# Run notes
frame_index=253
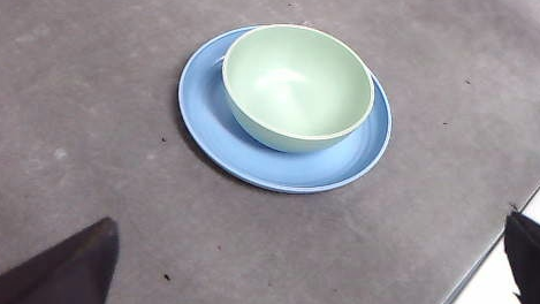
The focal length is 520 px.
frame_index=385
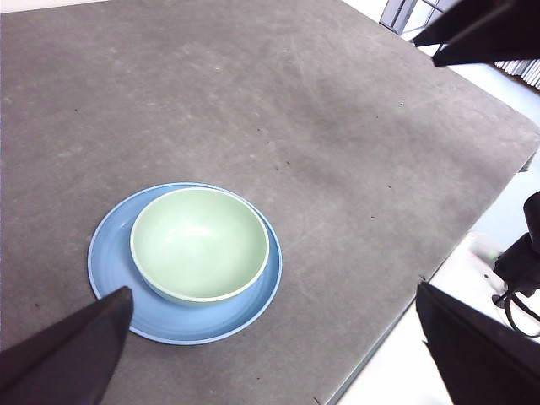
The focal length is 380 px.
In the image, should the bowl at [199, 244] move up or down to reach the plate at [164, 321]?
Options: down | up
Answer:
down
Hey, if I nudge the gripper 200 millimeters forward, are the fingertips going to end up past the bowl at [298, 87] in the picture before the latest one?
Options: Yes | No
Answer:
No
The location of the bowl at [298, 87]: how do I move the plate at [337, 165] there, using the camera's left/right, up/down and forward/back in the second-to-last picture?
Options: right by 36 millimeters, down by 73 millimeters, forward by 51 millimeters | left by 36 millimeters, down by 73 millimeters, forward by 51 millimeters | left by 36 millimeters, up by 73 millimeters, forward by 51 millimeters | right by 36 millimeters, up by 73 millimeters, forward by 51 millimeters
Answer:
left by 36 millimeters, up by 73 millimeters, forward by 51 millimeters
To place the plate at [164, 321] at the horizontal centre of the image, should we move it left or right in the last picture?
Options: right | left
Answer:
right
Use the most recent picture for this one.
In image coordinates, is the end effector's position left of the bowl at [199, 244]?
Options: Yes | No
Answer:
No
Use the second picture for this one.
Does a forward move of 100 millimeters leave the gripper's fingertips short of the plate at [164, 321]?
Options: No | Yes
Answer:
Yes
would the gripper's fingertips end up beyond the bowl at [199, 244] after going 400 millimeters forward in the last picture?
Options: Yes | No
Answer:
Yes
